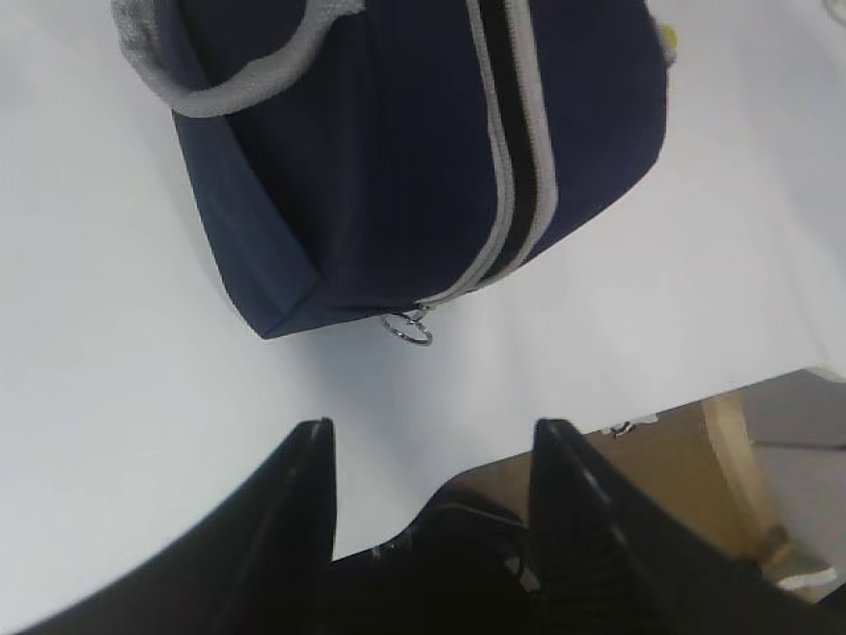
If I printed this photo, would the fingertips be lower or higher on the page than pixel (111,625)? higher
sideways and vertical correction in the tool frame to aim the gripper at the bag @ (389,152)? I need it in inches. left by 0.6 inches and up by 1.7 inches
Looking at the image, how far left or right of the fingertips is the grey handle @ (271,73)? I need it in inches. left by 2.1 inches
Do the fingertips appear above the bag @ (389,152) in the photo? no
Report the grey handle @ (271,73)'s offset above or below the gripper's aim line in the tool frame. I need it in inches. up by 2.6 inches
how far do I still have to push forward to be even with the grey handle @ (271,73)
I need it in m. about 0.121 meters
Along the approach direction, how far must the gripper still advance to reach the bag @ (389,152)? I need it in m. about 0.111 meters
